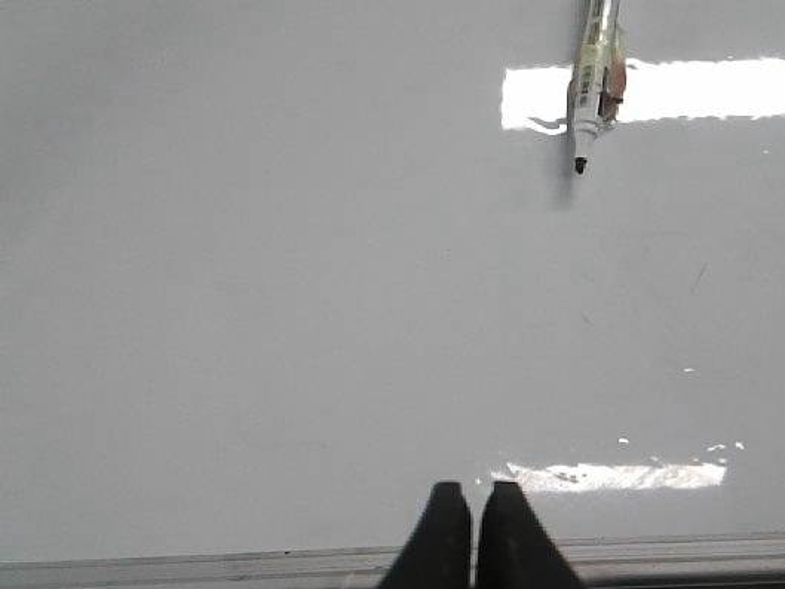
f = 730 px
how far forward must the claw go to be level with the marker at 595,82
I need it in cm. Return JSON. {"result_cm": 29.4}
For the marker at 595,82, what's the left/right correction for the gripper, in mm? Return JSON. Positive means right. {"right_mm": 65}
